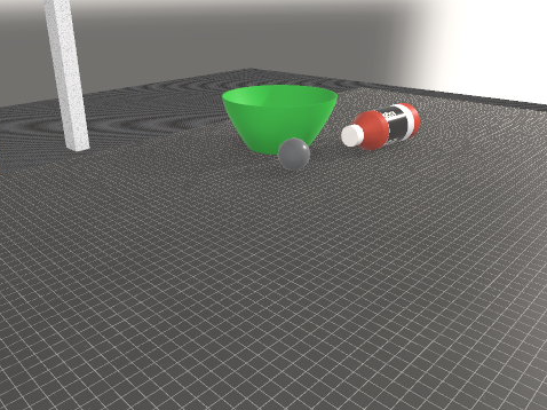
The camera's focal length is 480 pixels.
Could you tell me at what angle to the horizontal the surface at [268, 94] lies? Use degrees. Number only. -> 71
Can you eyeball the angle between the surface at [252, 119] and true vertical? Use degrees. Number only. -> 22
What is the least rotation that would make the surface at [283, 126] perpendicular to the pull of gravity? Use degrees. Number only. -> 65
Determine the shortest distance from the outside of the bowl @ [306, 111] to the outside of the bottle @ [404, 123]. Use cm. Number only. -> 2.8
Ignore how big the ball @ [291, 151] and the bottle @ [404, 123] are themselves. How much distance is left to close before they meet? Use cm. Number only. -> 8.1
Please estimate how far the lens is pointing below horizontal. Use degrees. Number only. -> 23
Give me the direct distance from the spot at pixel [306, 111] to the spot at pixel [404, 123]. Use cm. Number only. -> 17.0
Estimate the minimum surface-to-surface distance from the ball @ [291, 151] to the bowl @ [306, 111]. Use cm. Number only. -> 2.5
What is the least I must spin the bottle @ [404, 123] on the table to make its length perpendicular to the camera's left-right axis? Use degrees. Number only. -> 46
